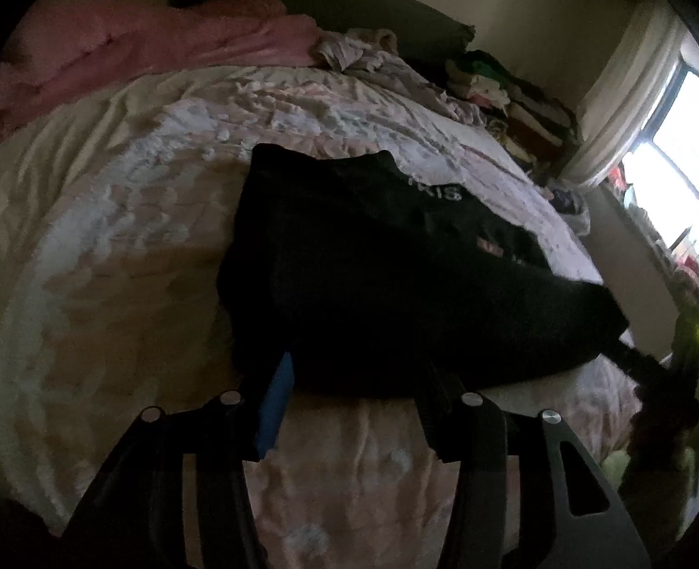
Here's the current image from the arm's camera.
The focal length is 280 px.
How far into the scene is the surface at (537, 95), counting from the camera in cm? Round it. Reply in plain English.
The estimated depth of the surface at (537, 95) from the camera is 127 cm.

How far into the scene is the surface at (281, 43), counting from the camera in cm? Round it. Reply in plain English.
The estimated depth of the surface at (281, 43) from the camera is 58 cm.

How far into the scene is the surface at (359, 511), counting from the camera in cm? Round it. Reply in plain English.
The estimated depth of the surface at (359, 511) from the camera is 11 cm.

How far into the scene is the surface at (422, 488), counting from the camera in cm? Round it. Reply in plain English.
The estimated depth of the surface at (422, 488) from the camera is 13 cm.

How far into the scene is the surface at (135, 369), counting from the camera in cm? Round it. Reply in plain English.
The estimated depth of the surface at (135, 369) from the camera is 11 cm.

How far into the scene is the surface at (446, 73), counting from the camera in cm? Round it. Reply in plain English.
The estimated depth of the surface at (446, 73) from the camera is 146 cm.

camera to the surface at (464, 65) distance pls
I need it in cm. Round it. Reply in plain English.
Looking through the camera, the surface at (464, 65) is about 130 cm away.

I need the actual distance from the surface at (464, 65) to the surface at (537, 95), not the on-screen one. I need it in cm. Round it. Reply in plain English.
Measured point to point, the surface at (464, 65) and the surface at (537, 95) are 57 cm apart.

